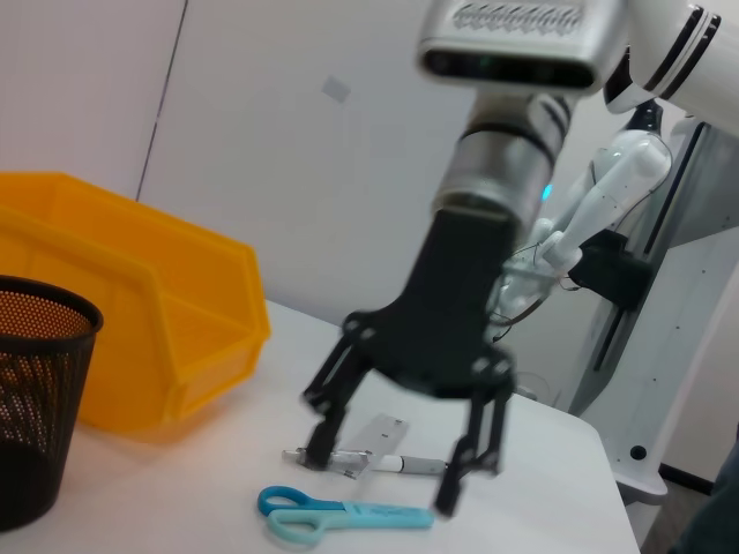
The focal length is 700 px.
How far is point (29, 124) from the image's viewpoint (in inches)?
24.36

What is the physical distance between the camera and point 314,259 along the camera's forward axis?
0.858 meters

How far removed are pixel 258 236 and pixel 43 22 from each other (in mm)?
340

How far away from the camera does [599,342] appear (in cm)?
194.4

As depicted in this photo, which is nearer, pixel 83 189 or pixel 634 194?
pixel 83 189

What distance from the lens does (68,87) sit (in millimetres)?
657

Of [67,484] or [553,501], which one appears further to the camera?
[553,501]

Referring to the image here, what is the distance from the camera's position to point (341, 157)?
828 mm

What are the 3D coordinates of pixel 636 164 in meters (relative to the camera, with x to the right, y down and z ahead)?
(0.682, -0.288, 1.761)

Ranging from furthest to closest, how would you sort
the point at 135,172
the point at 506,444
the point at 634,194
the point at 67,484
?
1. the point at 634,194
2. the point at 135,172
3. the point at 506,444
4. the point at 67,484

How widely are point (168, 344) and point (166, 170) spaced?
1.564 ft

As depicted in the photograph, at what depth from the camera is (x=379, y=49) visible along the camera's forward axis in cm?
79.5

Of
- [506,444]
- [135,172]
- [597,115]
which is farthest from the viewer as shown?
[597,115]

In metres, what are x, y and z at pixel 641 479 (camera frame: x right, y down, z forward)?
(0.752, 0.538, 1.912)

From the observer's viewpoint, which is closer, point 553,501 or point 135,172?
point 553,501

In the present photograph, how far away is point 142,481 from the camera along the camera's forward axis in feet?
1.380

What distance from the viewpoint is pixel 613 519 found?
57.3 cm

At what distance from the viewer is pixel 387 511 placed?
46.1cm

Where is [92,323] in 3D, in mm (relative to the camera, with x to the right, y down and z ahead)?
(-140, 23, 368)

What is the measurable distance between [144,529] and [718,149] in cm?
180.5

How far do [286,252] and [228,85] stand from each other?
8.08 inches

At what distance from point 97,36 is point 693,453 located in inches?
101.17

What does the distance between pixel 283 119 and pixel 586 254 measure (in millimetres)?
1291
